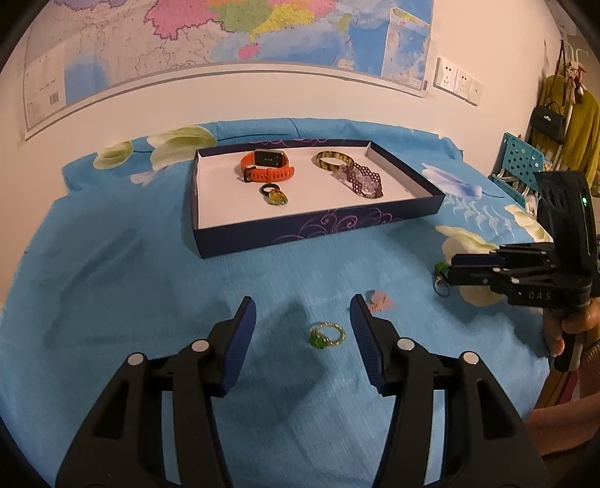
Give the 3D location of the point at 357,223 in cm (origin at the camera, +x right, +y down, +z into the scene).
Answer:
(5.6, -1.8, 22.8)

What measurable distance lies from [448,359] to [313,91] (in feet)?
1.475

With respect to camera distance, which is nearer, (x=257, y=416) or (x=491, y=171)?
(x=257, y=416)

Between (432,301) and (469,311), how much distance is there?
1.74 inches

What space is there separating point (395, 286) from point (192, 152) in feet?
1.206

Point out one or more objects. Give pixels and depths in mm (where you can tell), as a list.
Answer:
- bed [112, 270]: 155 mm
- dark box [311, 234]: 213 mm
- blue cloth [112, 300]: 136 mm
- green-stoned ring [327, 335]
- wall [262, 98]: 351 mm

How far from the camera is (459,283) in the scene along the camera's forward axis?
0.572 feet

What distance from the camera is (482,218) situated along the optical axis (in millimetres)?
290

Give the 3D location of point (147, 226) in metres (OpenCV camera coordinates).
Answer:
(-0.161, -0.016, 0.203)

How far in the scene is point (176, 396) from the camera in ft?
0.160

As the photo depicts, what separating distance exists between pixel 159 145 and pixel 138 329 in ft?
1.053

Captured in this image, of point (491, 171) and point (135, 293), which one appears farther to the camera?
point (491, 171)

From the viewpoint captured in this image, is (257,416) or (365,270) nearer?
(257,416)

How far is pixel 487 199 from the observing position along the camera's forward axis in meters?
0.350

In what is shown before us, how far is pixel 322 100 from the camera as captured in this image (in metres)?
0.389

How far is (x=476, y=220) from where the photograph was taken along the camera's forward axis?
282mm

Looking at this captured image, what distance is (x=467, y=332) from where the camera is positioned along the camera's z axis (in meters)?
0.149

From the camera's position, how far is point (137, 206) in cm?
22.5
